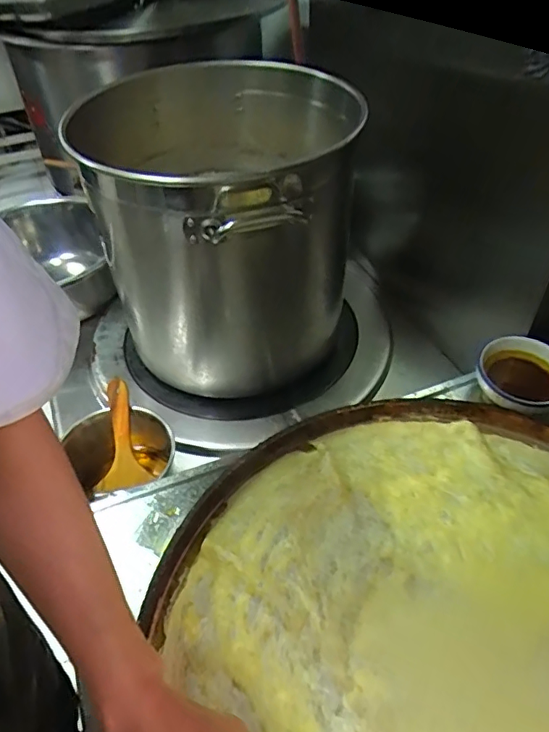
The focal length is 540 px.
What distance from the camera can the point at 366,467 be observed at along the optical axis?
0.571 meters

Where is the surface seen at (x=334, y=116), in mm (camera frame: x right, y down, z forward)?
(88, -364, 781)

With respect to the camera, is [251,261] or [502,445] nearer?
[502,445]

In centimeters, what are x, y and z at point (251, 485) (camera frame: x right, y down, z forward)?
(-2.4, 12.3, 55.2)

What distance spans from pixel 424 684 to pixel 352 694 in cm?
6.4

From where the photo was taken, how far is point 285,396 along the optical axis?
35.09 inches

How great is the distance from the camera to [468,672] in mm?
451

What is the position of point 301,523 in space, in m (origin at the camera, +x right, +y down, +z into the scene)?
(0.027, 0.155, 0.526)

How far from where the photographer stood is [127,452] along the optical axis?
2.448 ft

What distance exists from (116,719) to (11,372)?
0.693 feet

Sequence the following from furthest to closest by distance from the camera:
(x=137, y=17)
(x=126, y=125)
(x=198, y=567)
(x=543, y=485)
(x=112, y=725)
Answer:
(x=137, y=17) → (x=126, y=125) → (x=543, y=485) → (x=198, y=567) → (x=112, y=725)

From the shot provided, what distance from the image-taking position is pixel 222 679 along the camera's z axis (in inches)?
17.03

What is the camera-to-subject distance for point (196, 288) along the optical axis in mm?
783

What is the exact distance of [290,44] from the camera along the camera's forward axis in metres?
1.080

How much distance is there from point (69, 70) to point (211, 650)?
1214 mm

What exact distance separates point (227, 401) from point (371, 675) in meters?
0.536

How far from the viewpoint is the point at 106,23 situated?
1.114 metres

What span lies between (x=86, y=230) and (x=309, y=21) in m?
0.588

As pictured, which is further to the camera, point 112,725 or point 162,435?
point 162,435

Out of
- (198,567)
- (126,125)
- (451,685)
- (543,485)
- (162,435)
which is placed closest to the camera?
(451,685)

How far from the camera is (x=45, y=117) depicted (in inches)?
50.49

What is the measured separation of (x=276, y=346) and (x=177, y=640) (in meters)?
0.508
